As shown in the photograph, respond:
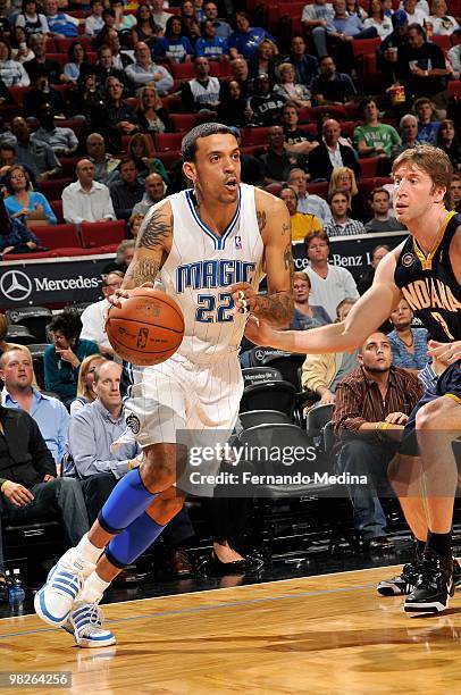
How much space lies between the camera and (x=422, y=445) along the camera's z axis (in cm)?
476

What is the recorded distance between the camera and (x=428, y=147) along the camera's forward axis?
4938 millimetres

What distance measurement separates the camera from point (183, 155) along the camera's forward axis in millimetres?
4867

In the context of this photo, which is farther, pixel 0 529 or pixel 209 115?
pixel 209 115

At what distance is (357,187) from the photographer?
12.5m

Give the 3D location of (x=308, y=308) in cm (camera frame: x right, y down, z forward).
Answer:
(63, -32, 916)

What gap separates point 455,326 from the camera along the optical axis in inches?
190

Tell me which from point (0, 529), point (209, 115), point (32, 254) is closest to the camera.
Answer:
point (0, 529)

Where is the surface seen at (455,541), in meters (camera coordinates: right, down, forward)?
(1.41, 1.21, 7.05)

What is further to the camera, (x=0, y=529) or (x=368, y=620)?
(x=0, y=529)

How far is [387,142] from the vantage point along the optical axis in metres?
14.1

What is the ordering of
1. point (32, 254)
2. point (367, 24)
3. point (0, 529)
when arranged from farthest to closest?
point (367, 24) → point (32, 254) → point (0, 529)

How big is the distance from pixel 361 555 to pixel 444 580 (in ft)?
7.16

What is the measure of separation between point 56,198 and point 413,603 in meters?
8.69

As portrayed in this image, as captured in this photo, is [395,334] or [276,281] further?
[395,334]

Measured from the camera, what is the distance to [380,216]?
38.2 feet

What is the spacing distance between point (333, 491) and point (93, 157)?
6284mm

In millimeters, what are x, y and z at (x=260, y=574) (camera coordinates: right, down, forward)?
(171, 1291, 6438)

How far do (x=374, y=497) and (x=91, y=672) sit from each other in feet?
11.6

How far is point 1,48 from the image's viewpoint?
1372cm

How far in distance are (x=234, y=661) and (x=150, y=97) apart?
34.0ft

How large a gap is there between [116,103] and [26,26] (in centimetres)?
250

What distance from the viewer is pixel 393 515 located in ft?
25.2
